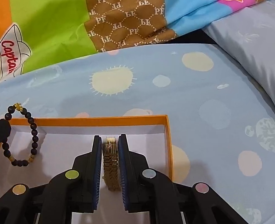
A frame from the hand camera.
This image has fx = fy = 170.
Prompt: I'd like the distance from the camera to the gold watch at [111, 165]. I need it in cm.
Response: 11.8 centimeters.

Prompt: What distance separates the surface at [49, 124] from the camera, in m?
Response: 0.182 meters.

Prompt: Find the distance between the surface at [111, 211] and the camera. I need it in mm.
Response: 140 millimeters.

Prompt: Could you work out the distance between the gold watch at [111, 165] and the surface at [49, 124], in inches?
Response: 4.2 inches.

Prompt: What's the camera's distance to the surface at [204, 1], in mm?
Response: 269 millimeters.

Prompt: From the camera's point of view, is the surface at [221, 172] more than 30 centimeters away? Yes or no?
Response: No.

